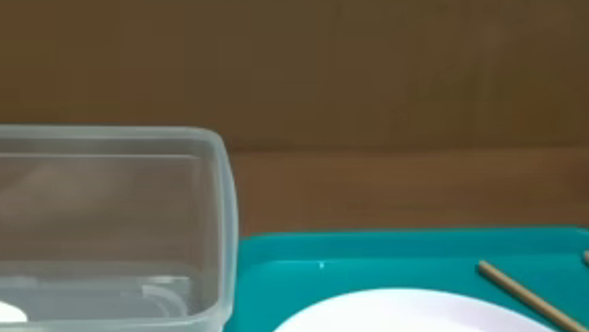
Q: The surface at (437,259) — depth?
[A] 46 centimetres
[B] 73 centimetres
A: [A] 46 centimetres
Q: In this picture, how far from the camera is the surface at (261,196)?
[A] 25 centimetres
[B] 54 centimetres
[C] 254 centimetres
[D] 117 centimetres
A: [B] 54 centimetres
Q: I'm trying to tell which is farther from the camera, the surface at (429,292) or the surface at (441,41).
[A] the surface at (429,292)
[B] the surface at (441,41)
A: [B] the surface at (441,41)
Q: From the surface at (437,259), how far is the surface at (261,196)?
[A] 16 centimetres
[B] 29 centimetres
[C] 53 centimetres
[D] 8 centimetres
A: [A] 16 centimetres
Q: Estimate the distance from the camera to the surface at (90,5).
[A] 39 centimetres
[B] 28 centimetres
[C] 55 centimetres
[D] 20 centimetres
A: [C] 55 centimetres
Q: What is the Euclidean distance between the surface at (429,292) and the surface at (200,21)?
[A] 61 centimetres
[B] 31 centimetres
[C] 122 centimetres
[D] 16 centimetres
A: [B] 31 centimetres
